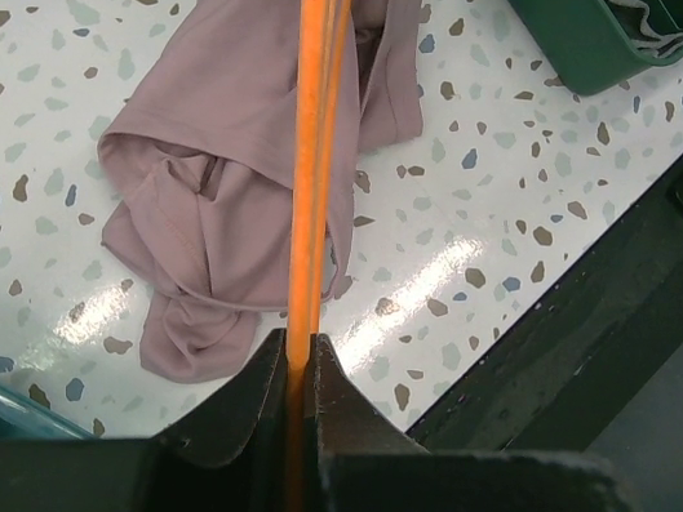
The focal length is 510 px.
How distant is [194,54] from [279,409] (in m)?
0.320

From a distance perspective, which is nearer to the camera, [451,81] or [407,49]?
[407,49]

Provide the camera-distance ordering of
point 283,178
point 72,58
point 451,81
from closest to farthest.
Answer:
point 283,178
point 72,58
point 451,81

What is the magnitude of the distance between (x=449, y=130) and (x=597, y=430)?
27.3 cm

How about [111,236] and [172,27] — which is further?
[172,27]

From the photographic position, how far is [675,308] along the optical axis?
43.5 cm

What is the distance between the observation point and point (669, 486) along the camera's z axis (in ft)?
1.383

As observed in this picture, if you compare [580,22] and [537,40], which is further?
[537,40]

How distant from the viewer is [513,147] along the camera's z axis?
1.398 ft

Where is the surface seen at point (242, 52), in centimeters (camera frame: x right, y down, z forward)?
(-7.1, -14.4, 35.3)

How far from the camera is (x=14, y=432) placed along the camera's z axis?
0.966 feet

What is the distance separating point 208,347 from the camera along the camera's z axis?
35.1cm

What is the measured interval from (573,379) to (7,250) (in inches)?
17.39

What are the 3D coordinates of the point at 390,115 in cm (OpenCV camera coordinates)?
(3.8, -10.8, 38.9)

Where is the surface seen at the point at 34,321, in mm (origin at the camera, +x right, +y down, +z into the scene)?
(-215, 46, 343)

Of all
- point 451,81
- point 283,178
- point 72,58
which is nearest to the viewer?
point 283,178

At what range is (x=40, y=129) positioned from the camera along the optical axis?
1.164 feet

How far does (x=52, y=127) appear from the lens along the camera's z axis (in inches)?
14.03

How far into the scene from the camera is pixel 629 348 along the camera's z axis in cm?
42.4

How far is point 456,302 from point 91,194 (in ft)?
0.947

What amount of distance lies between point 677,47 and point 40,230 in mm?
484

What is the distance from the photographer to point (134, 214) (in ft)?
1.079

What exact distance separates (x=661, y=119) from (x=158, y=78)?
16.99 inches
